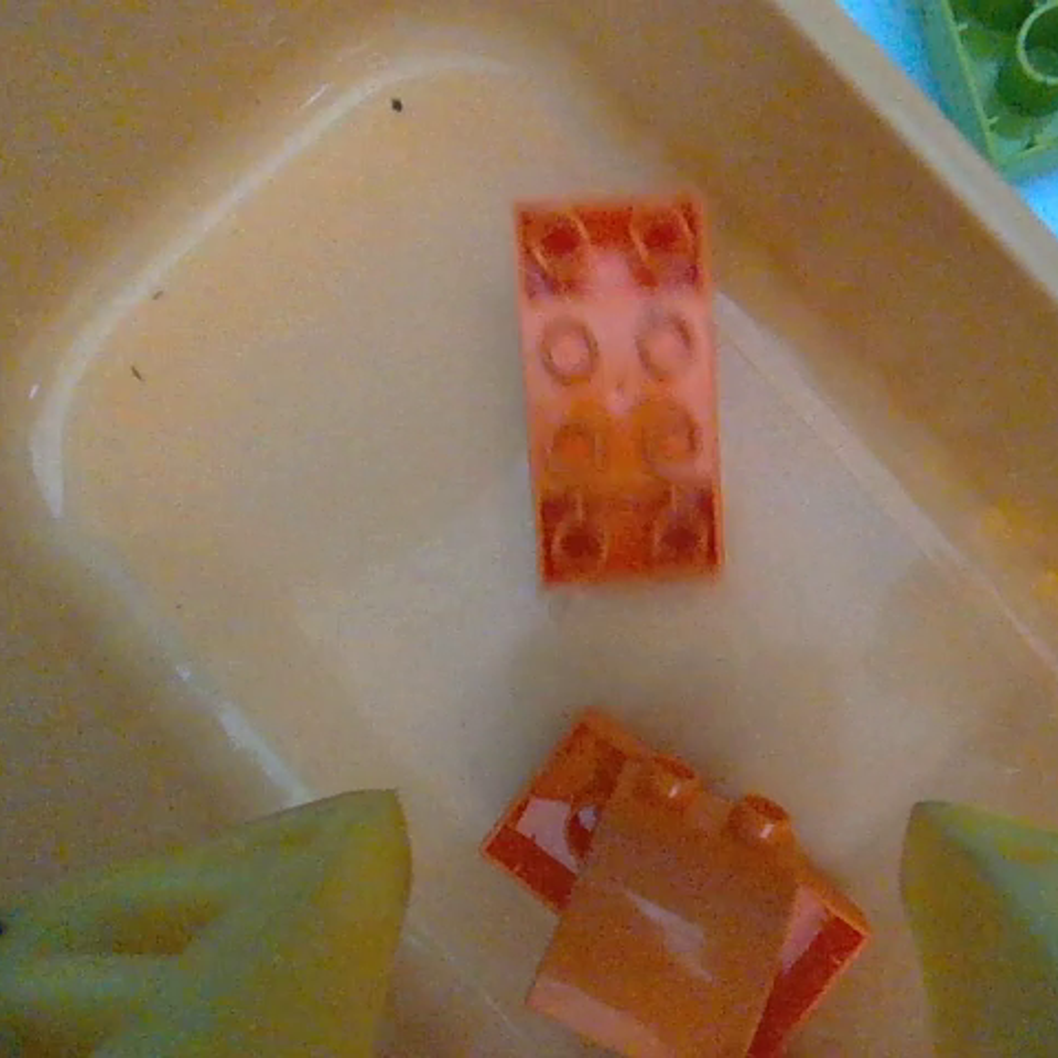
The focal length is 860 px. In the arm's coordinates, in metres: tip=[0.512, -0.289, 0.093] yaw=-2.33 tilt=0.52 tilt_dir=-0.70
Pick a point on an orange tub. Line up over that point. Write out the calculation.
Orange tub: pixel (973, 353)
Spot straight below the gripper: (665, 741)
Offset right in the image ≈ 0.047 m
Offset up in the image ≈ 0.062 m
Image right, in the arm's axes = (cos(yaw), sin(yaw)) = (cos(-2.33), sin(-2.33)) = (-0.688, -0.725)
Image up, in the arm's axes = (-sin(yaw), cos(yaw)) = (0.725, -0.688)
Move = offset right * image right + offset up * image up = 0.047 * (-0.688, -0.725) + 0.062 * (0.725, -0.688) = (0.013, -0.077) m
New position = tip + move = (0.512, -0.289) + (0.013, -0.077) = (0.525, -0.366) m
Length of the move = sqrt(0.013^2 + (-0.077)^2) = 0.078 m
Lined up to begin with (within 0.02 m)? 0.078 >= 0.02, so no
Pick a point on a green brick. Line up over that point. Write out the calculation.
Green brick: pixel (1050, 78)
Spot straight below the gripper: (665, 741)
Offset right in the image ≈ 0.067 m
Offset up in the image ≈ 0.116 m
Image right, in the arm's axes = (cos(yaw), sin(yaw)) = (cos(-2.33), sin(-2.33)) = (-0.688, -0.725)
Image up, in the arm's axes = (-sin(yaw), cos(yaw)) = (0.725, -0.688)
Move = offset right * image right + offset up * image up = 0.067 * (-0.688, -0.725) + 0.116 * (0.725, -0.688) = (0.038, -0.128) m
New position = tip + move = (0.512, -0.289) + (0.038, -0.128) = (0.550, -0.417) m
Length of the move = sqrt(0.038^2 + (-0.128)^2) = 0.134 m
Lined up to begin with (within 0.02 m)? 0.134 >= 0.02, so no
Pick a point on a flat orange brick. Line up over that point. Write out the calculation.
Flat orange brick: pixel (620, 386)
Spot straight below the gripper: (665, 741)
Offset right in the image ≈ -0.007 m
Offset up in the image ≈ 0.060 m
Image right, in the arm's axes = (cos(yaw), sin(yaw)) = (cos(-2.33), sin(-2.33)) = (-0.688, -0.725)
Image up, in the arm's axes = (-sin(yaw), cos(yaw)) = (0.725, -0.688)
Move = offset right * image right + offset up * image up = -0.007 * (-0.688, -0.725) + 0.060 * (0.725, -0.688) = (0.048, -0.036) m
New position = tip + move = (0.512, -0.289) + (0.048, -0.036) = (0.560, -0.325) m
Length of the move = sqrt(0.048^2 + (-0.036)^2) = 0.060 m
Lined up to begin with (within 0.02 m)? 0.060 >= 0.02, so no
